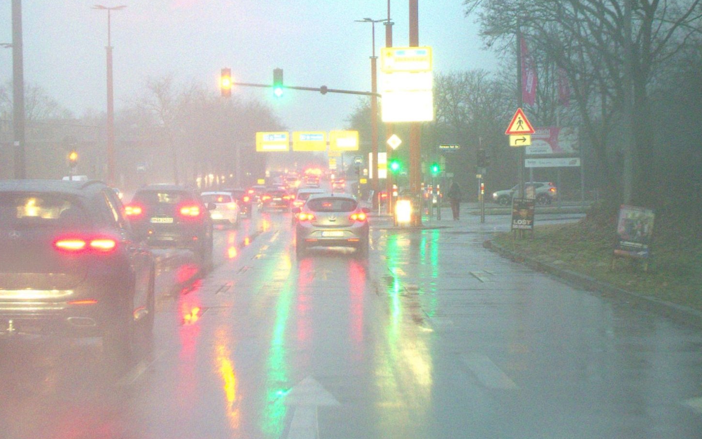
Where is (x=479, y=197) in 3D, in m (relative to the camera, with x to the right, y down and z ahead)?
(5.08, -0.84, 65.21)

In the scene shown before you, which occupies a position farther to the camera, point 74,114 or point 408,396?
point 408,396

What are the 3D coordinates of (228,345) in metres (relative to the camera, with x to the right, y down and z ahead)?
(-1.01, 1.04, 13.67)

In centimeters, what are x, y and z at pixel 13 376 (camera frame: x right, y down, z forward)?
(-276, 128, 1360)

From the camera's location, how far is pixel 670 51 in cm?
4585

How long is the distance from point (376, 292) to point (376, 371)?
3.09 m

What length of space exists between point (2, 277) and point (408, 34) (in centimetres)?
5224

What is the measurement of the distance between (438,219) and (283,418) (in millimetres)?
9874

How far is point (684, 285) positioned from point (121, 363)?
12.6m

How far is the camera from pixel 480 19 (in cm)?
6467

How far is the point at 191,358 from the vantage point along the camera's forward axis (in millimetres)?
13832

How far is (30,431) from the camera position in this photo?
13.5 metres

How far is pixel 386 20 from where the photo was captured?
64967mm

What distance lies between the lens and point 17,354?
13594 mm

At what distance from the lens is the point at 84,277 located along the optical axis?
13.7 m

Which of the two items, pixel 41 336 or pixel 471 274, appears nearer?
pixel 41 336

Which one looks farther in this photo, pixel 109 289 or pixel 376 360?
pixel 376 360

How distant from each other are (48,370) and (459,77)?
52.3m

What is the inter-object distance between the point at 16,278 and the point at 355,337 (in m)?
51.9

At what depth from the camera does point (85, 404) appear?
13.7 meters

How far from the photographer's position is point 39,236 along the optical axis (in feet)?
44.9
